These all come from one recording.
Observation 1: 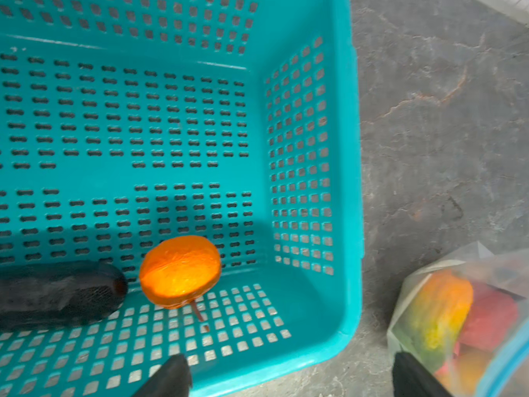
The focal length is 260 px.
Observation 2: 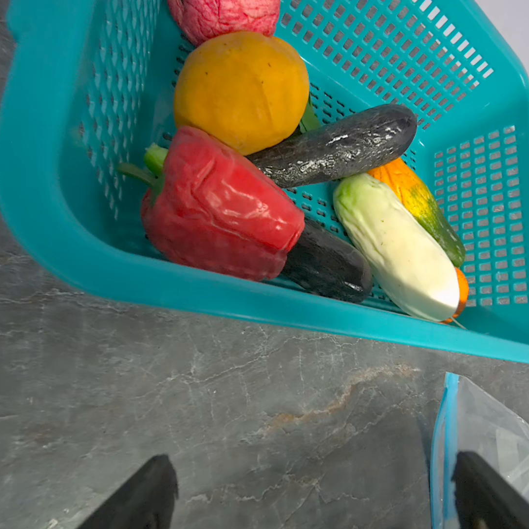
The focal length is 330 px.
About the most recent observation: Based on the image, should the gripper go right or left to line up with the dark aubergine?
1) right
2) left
1) right
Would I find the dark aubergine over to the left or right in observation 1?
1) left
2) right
1) left
